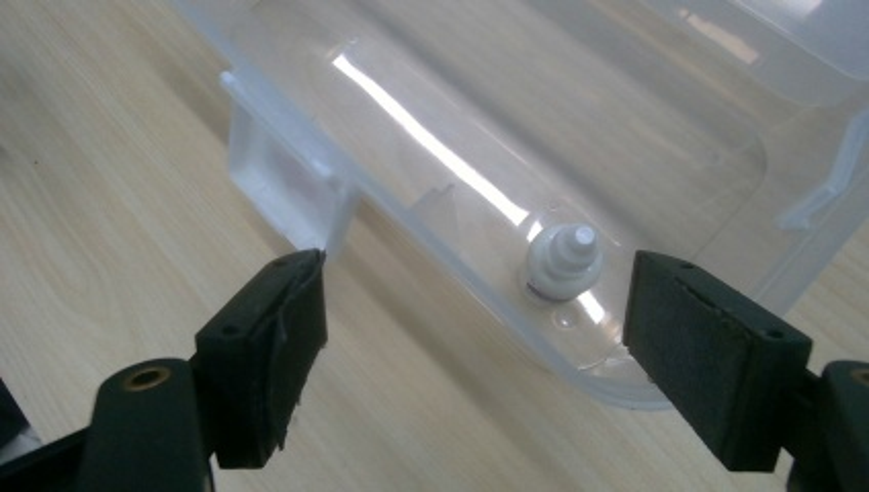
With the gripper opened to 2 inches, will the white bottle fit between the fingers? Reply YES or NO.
YES
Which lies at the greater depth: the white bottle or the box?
the box
